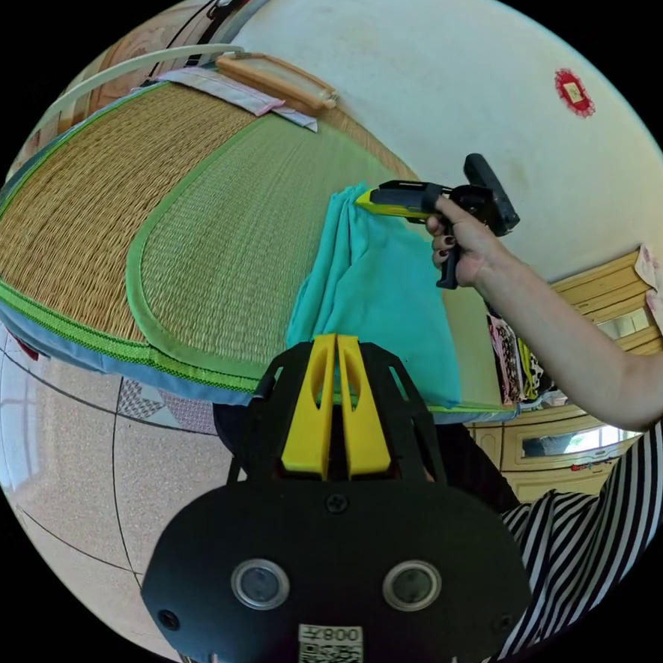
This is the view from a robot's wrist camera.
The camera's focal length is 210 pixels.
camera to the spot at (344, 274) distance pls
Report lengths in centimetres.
Estimated at 37.3 cm.
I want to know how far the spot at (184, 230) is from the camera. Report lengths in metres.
I'd estimate 0.261 m.
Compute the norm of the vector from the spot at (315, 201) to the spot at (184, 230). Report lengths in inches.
approx 13.4 in
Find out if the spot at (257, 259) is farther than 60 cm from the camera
No.
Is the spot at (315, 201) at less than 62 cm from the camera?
Yes.
